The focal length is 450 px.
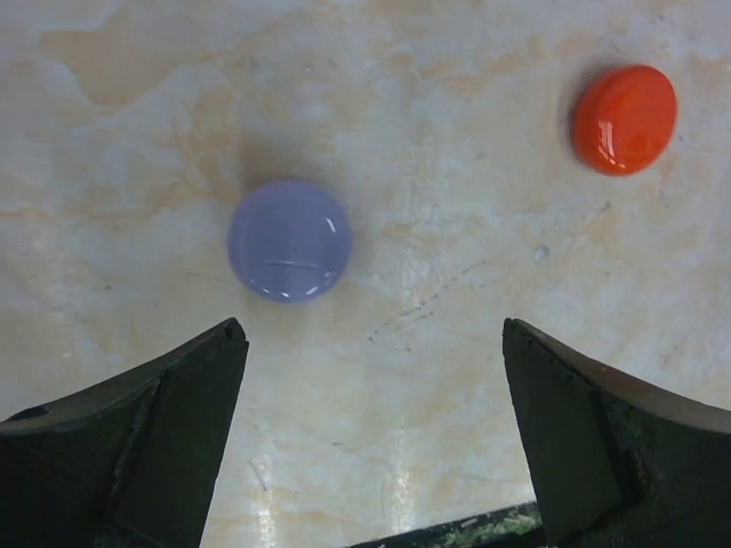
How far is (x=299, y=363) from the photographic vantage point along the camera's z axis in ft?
0.678

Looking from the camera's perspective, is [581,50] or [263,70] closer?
[263,70]

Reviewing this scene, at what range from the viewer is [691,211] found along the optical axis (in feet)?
0.817

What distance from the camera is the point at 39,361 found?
0.571 feet

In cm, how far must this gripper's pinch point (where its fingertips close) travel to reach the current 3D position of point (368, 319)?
6.1

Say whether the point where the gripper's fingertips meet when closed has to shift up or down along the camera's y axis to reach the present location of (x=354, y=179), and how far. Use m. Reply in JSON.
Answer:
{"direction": "up", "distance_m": 0.059}

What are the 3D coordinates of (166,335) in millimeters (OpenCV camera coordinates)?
(-86, 25, 185)

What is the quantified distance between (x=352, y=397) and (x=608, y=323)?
6.03 inches

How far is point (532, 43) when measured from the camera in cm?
19.4

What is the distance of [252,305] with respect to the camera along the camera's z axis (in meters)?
0.192

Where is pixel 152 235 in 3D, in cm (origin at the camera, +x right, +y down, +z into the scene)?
(-8.5, -1.5, 17.3)

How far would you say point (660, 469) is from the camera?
6.7 cm

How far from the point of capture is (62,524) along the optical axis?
6.7cm

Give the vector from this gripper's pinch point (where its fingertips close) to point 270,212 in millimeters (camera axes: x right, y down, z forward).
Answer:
(-39, -42, 17)

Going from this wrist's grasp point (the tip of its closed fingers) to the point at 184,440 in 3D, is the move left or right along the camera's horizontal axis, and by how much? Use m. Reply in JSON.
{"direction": "left", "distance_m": 0.044}

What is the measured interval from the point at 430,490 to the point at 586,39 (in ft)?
0.802

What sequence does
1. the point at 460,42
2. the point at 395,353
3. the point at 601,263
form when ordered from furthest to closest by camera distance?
the point at 601,263 → the point at 395,353 → the point at 460,42

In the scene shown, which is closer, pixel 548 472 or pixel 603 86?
pixel 548 472

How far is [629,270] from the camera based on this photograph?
0.248m

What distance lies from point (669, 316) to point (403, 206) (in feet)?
0.622

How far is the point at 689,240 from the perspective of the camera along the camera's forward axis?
0.836 ft

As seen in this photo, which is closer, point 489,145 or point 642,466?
point 642,466

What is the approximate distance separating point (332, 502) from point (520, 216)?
0.582ft

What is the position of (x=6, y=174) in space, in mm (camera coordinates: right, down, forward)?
(-127, -35, 153)

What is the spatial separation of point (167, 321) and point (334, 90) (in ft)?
0.380

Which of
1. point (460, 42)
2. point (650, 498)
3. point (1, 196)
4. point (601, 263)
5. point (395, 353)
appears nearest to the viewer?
point (650, 498)

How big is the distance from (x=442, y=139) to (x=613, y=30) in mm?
97
